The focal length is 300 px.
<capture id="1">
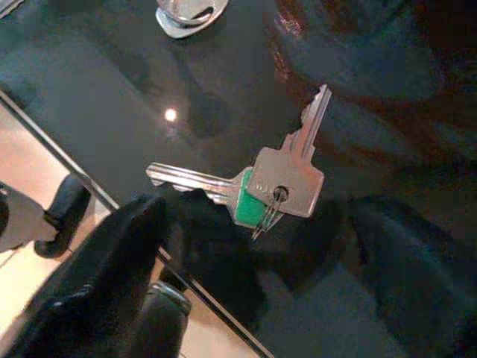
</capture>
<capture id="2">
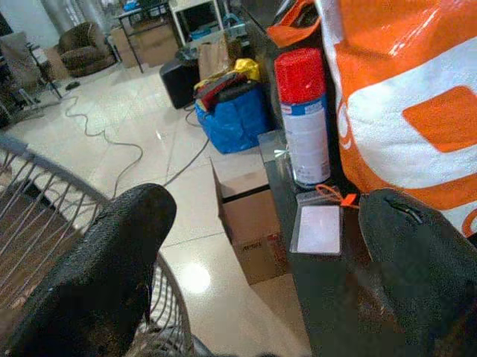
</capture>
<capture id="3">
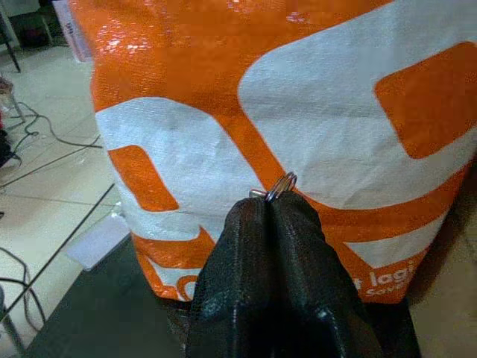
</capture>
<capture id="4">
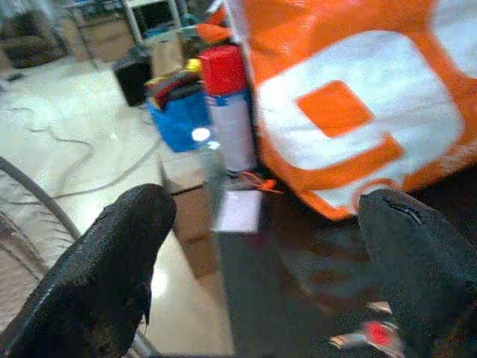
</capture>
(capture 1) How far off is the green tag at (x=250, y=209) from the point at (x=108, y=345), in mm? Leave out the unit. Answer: 52
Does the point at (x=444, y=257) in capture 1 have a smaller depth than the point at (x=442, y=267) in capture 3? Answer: Yes
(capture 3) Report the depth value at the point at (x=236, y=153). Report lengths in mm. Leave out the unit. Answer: 197
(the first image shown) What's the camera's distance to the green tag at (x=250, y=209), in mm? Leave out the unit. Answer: 97
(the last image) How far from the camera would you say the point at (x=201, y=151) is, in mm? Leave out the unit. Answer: 577
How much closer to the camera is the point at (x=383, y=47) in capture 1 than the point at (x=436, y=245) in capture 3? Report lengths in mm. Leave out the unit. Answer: 149
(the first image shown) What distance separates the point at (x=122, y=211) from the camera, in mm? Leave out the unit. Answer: 85
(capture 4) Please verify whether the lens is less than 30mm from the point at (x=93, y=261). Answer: No
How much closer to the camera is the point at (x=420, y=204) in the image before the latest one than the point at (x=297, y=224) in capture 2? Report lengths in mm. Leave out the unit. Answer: 220
